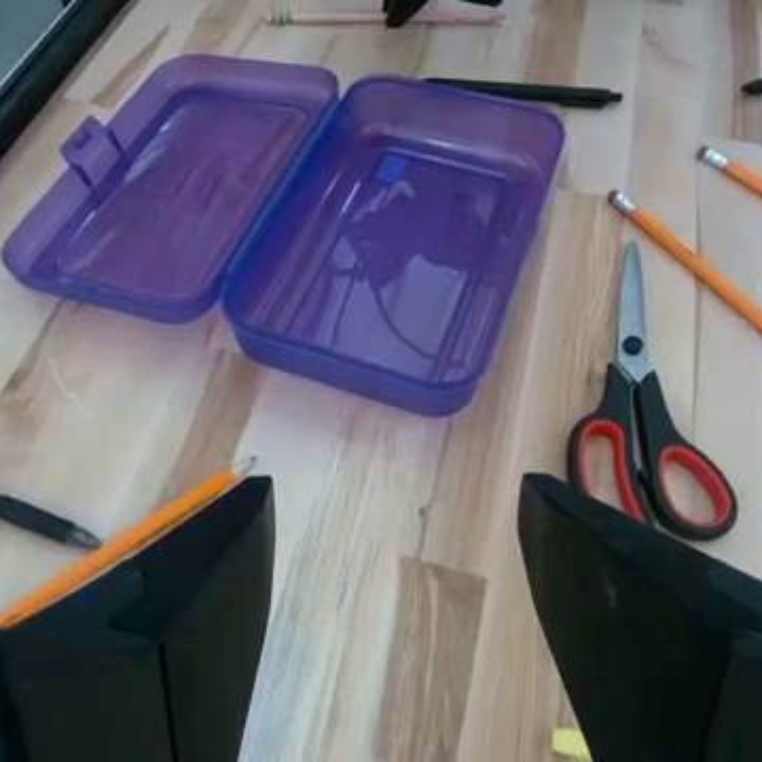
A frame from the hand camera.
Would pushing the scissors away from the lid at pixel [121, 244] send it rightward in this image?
yes
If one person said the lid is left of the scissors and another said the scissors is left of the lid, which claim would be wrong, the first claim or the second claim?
the second claim
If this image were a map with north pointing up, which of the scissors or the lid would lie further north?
the lid
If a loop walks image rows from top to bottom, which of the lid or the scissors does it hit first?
the lid
